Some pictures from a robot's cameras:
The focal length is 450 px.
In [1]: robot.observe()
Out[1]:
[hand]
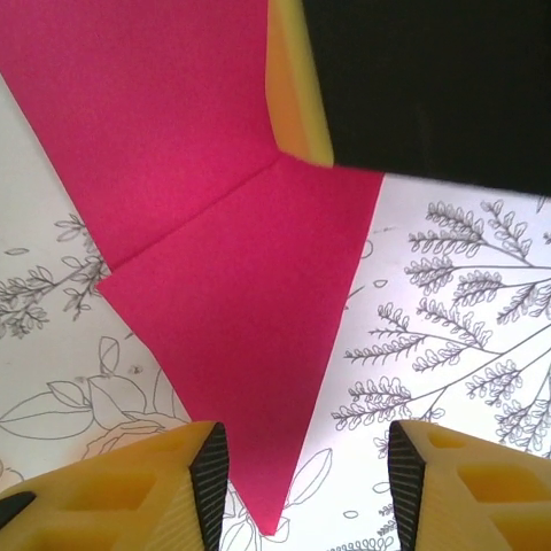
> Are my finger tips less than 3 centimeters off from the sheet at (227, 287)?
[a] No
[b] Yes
a
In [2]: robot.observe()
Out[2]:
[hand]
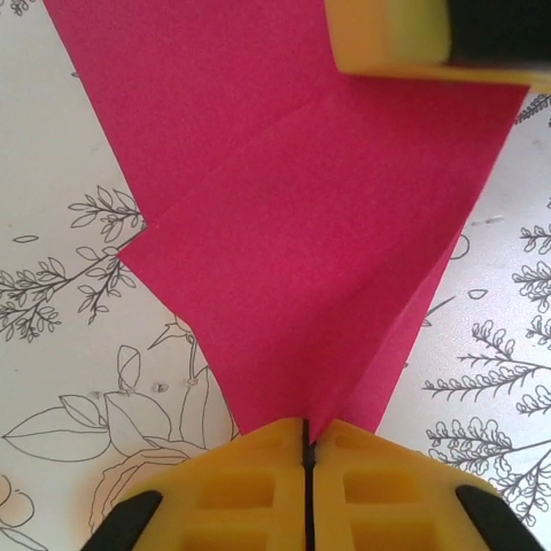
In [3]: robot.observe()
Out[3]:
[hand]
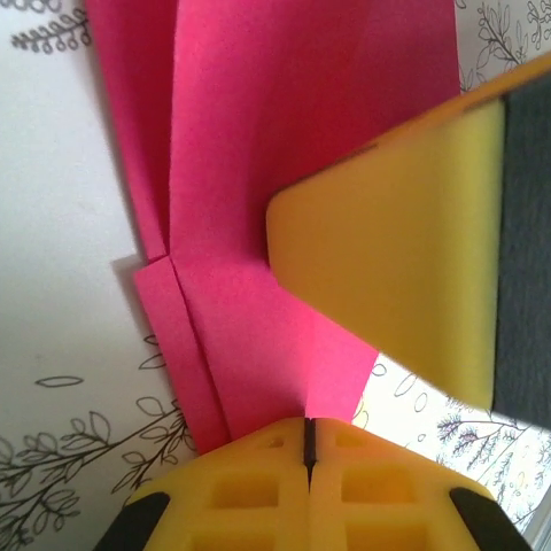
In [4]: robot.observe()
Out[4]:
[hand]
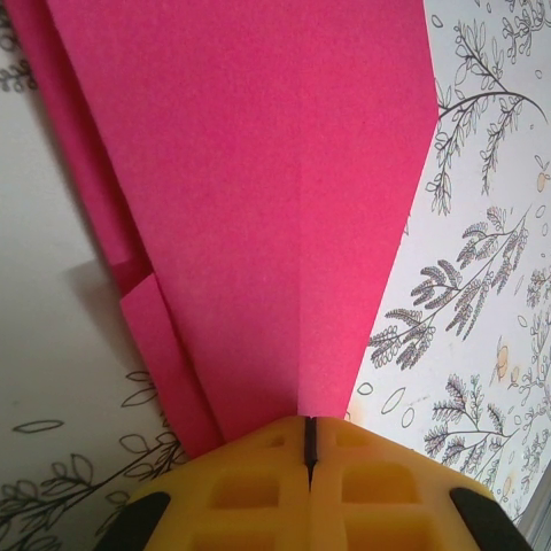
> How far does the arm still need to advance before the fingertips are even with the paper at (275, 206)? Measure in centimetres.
0.8 centimeters.
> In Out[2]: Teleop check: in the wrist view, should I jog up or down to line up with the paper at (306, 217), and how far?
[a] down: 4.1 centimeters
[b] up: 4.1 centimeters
b
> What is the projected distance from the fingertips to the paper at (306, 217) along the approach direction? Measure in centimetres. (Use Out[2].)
2.4 centimeters.
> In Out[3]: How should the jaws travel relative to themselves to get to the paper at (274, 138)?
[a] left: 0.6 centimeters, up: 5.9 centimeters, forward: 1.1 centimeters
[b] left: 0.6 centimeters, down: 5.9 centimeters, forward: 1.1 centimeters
a
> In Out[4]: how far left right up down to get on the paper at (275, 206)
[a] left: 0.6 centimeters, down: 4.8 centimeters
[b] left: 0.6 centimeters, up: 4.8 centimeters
b
